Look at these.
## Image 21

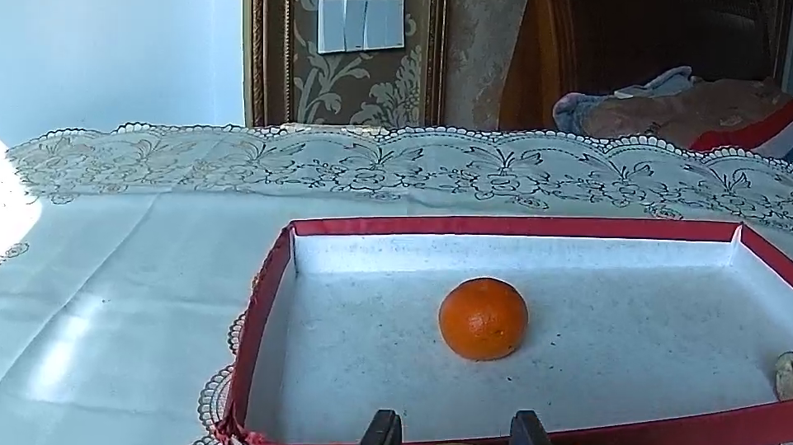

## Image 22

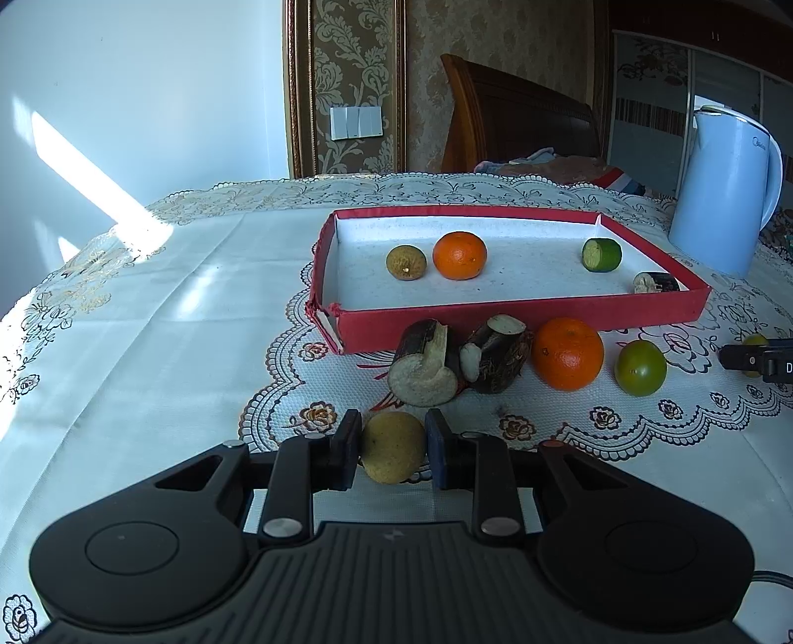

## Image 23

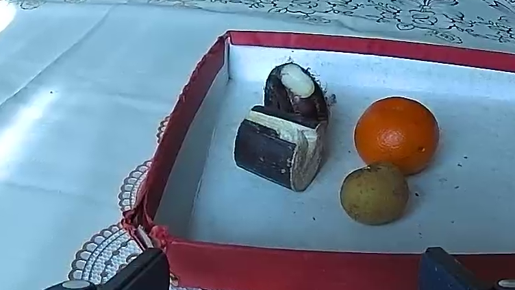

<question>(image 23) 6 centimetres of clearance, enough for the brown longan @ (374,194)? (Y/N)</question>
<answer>Y</answer>
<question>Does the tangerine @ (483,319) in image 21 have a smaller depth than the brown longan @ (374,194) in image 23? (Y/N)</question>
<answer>N</answer>
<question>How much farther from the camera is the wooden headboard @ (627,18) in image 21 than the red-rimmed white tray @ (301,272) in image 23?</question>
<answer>126.2 centimetres</answer>
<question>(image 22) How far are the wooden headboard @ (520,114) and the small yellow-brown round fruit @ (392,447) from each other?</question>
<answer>About 164.6 centimetres</answer>
